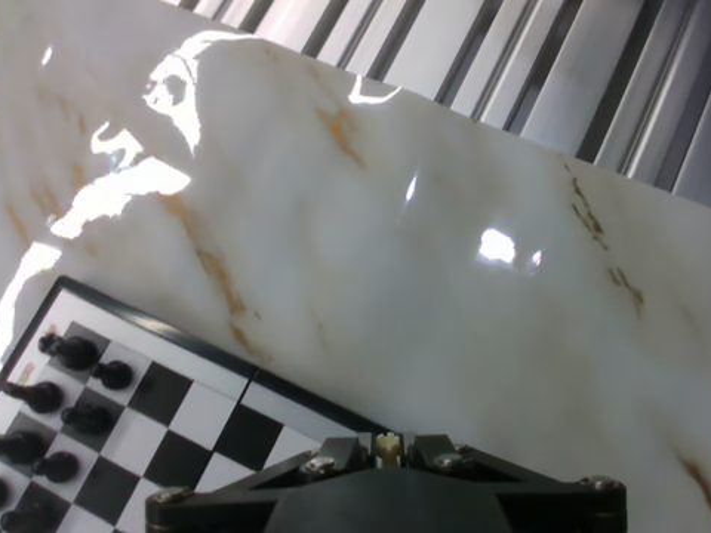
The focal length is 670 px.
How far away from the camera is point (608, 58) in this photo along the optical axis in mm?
344

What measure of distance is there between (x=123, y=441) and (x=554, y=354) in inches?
7.71

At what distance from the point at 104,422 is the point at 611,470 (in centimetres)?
22.3

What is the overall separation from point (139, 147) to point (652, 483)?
0.978ft

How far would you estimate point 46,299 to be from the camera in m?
0.33

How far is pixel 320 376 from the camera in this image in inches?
12.35

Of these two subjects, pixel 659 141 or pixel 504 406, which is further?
pixel 659 141

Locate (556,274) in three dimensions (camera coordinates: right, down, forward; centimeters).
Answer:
(9.5, 0.4, 31.3)

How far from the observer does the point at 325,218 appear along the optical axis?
0.34 metres

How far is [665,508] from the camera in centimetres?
27.9

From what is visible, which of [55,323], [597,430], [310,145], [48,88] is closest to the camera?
[597,430]

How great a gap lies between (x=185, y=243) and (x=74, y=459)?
4.34 inches

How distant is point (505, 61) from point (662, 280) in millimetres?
140

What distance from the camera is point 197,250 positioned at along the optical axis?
0.34m

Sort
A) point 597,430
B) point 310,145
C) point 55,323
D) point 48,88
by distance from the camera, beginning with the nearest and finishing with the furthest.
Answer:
point 597,430 → point 55,323 → point 310,145 → point 48,88

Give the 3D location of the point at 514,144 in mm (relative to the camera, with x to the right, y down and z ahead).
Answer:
(81, -62, 335)

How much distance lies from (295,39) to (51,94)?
137 millimetres

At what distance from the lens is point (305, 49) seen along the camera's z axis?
0.37 metres

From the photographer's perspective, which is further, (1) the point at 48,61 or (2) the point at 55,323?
(1) the point at 48,61

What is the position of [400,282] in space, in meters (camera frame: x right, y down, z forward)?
(0.022, 0.008, 0.322)

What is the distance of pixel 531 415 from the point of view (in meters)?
0.30

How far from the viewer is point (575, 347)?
0.30m
